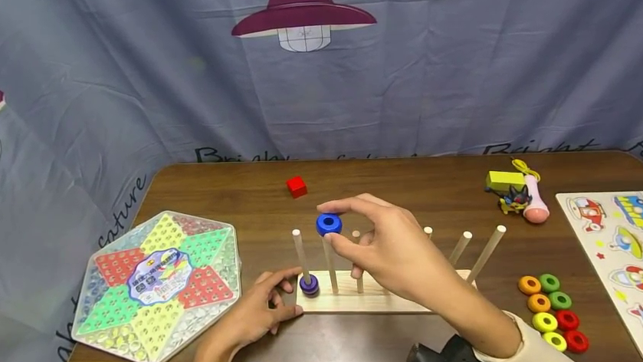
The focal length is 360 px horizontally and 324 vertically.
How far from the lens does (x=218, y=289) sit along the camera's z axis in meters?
0.601

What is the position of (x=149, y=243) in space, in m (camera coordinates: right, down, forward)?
(-0.310, 0.124, 0.661)

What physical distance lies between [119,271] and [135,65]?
0.385m

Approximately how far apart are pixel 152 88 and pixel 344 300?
502 mm

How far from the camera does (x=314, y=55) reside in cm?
54.3

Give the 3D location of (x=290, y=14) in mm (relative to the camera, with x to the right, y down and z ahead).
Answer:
(-43, -257, 486)

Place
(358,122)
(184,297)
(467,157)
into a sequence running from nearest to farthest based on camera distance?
(184,297), (358,122), (467,157)

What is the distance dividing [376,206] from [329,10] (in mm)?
319

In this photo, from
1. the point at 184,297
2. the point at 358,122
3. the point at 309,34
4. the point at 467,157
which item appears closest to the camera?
the point at 309,34

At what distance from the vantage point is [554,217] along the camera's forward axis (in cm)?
63.9

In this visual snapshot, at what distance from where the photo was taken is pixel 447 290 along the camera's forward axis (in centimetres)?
31.3

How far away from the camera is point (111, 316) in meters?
0.581

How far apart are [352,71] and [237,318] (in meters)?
0.436

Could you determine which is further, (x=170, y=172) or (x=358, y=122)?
(x=170, y=172)

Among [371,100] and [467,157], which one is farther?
[467,157]

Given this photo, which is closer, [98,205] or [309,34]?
[309,34]

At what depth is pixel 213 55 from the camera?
1.778 ft

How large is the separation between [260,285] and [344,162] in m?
0.353

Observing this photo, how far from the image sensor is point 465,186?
0.708 m

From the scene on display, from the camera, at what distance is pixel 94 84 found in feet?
1.886

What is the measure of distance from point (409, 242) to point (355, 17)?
359 millimetres

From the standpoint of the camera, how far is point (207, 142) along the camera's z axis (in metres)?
0.750

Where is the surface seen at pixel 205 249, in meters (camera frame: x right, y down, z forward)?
(-0.205, 0.132, 0.645)
